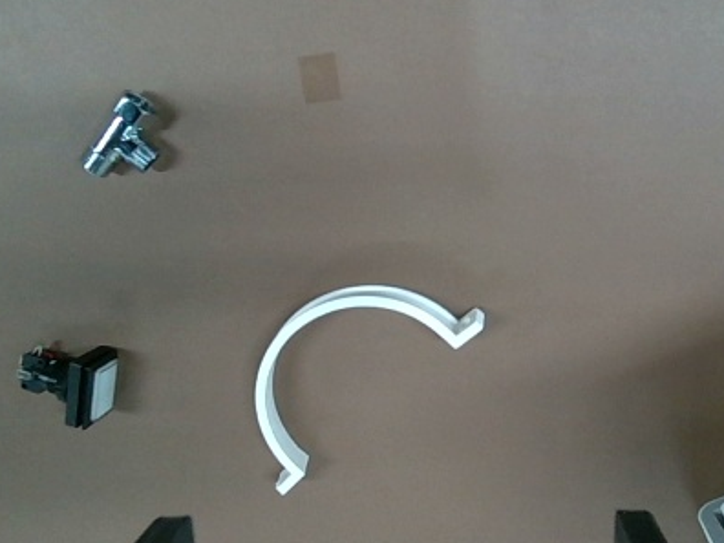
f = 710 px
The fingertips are 13 in off the tabletop.
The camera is 19 in above the tabletop.
